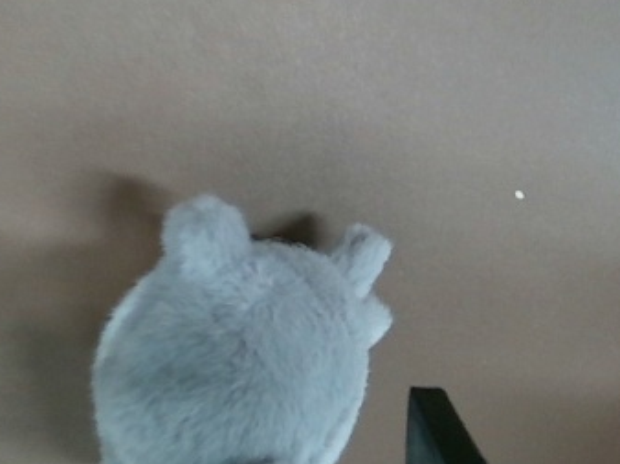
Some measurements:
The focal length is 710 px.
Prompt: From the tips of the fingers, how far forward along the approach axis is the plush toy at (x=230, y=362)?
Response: 0.021 m

